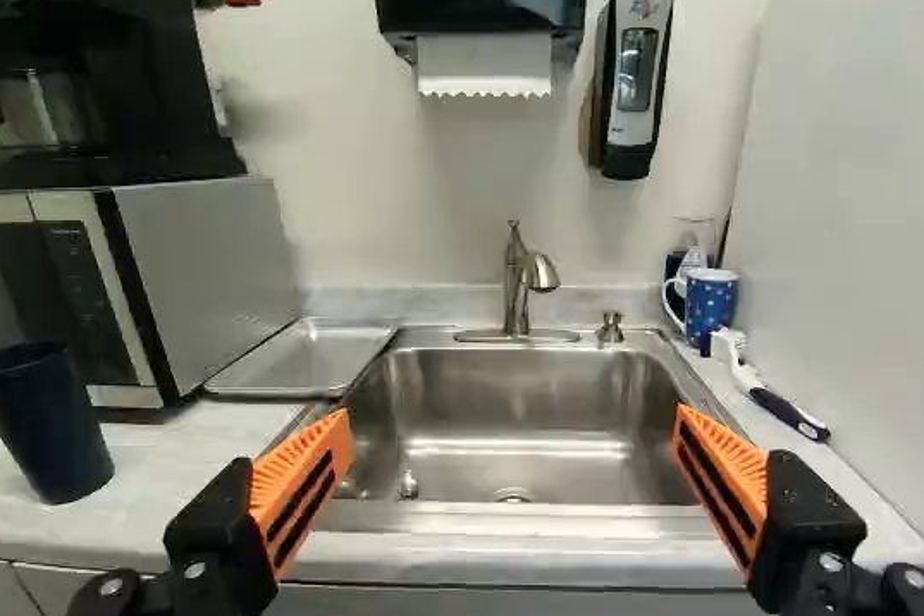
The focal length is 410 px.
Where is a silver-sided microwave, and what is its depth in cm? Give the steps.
Pixel: (162, 279)
Endpoints: (112, 188), (125, 407)
Apparent size = sqrt((125 - 112)**2 + (407 - 188)**2) = 219 px
True size ~ 29.4 cm
Distance from the camera = focal length * true size / apparent size = 410 * 29.4 / 219 = 55.0 cm
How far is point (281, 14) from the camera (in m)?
0.75
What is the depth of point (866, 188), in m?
0.48
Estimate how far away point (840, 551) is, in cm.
11.0
